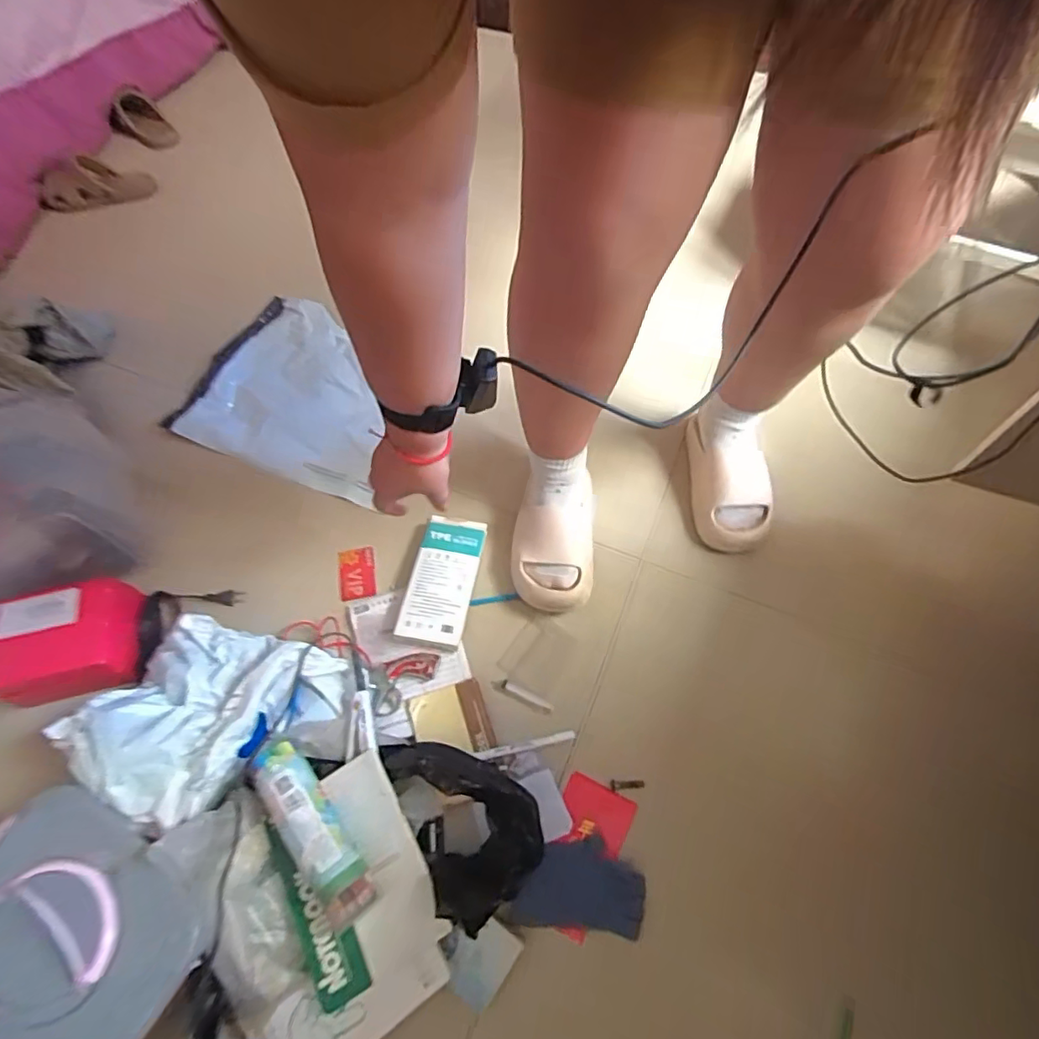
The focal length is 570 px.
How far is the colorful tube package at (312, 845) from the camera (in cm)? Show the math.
Opposite edges: (262, 746), (357, 916)
Actual size: about 21.3 cm
Apparent size = sqrt((357 - 262)^2 + (916 - 746)^2) = 195 px
Depth = focal length * actual size / apparent size = 570 * 21.3 / 195 = 62.3 cm
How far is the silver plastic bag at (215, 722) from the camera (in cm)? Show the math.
Opposite edges: (72, 778), (343, 660)
Actual size: about 35.0 cm
Apparent size = sqrt((343 - 72)^2 + (778 - 660)^2) = 296 px
Depth = focal length * actual size / apparent size = 570 * 35.0 / 296 = 67.4 cm
